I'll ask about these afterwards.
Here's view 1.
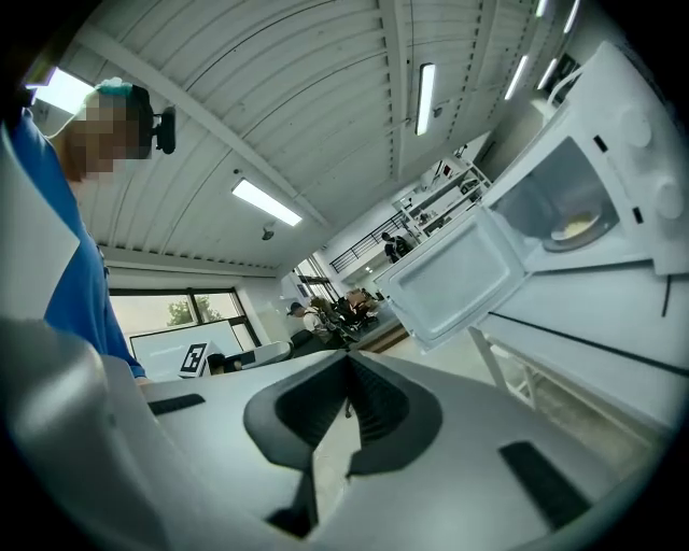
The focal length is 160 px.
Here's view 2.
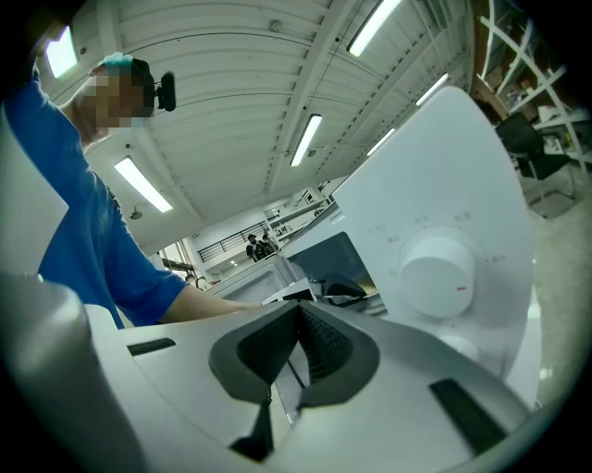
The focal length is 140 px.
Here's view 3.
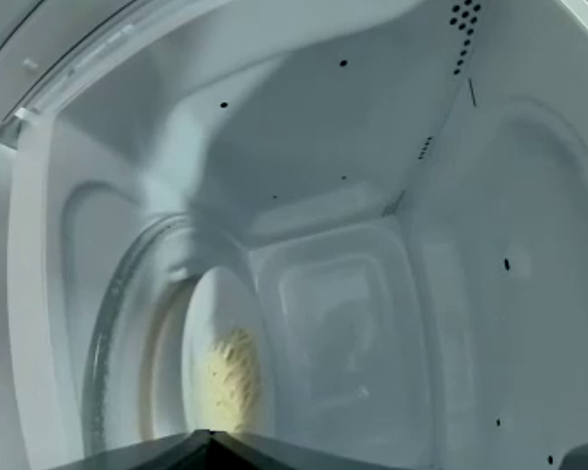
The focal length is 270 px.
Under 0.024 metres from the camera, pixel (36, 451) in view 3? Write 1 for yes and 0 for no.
0

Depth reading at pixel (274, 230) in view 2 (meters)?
3.12 metres

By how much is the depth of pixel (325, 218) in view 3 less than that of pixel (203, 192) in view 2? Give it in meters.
2.07 metres

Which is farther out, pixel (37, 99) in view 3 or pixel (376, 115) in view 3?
pixel (376, 115) in view 3

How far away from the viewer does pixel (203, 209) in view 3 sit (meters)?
0.19 metres

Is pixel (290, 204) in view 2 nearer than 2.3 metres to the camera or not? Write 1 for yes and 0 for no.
0

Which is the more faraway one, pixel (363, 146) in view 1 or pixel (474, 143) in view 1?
pixel (474, 143) in view 1

